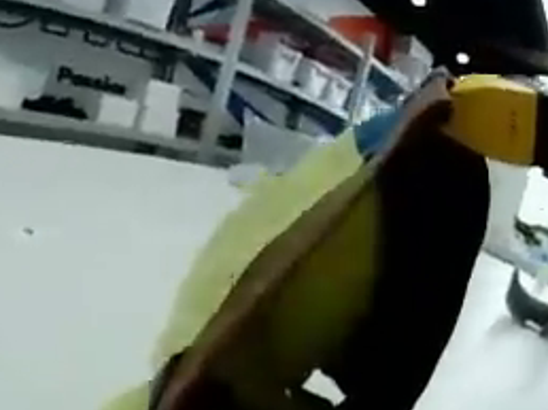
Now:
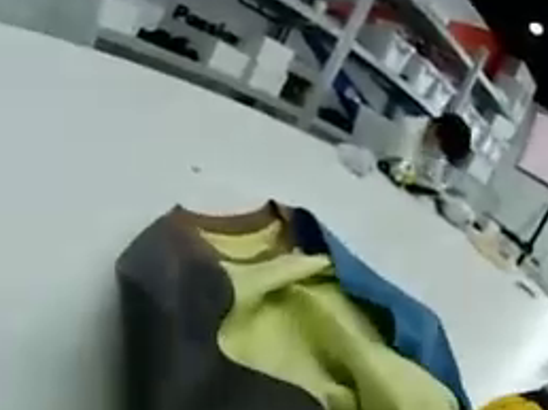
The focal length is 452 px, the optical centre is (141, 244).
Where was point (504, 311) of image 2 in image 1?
hidden
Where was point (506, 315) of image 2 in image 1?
hidden
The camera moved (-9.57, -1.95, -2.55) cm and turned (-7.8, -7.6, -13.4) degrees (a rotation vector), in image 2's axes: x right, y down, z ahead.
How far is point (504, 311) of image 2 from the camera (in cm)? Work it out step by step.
Same point in image 1: hidden, so can't triangulate
Depth ≈ 63.0 cm
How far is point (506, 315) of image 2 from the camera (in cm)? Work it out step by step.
Same point in image 1: hidden, so can't triangulate
Depth ≈ 61.0 cm
